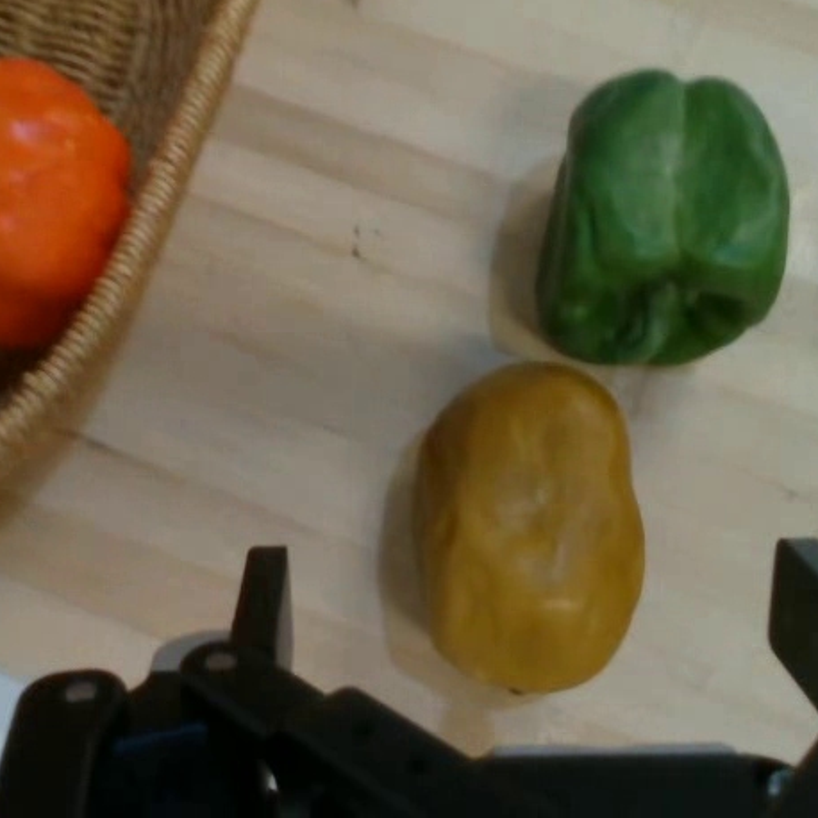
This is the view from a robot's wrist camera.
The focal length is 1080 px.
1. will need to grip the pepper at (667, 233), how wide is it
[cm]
approx. 6.5 cm
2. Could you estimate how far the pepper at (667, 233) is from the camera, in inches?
approx. 11.9 in
